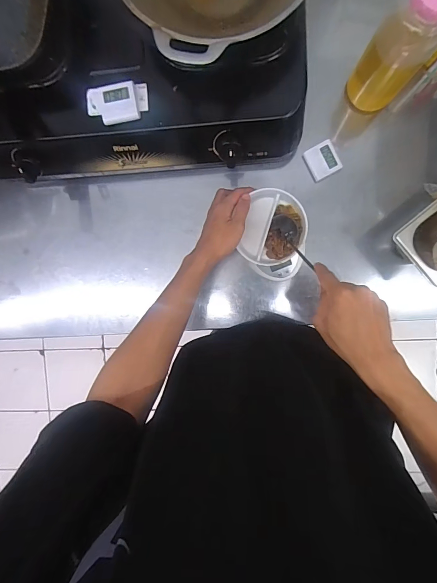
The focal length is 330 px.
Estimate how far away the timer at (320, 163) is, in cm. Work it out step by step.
Opposite edges: (314, 146), (329, 176)
Actual size: about 6.0 cm
Size in the image = sqrt((329 - 314)^2 + (176 - 146)^2) = 34 px
Distance = focal length * actual size / size in the image = 330 * 6.0 / 34 = 58.2 cm
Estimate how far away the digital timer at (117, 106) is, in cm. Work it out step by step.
Opposite edges: (86, 108), (148, 97)
Actual size: about 9.7 cm
Size in the image = sqrt((148 - 86)^2 + (108 - 97)^2) = 63 px
Distance = focal length * actual size / size in the image = 330 * 9.7 / 63 = 50.8 cm
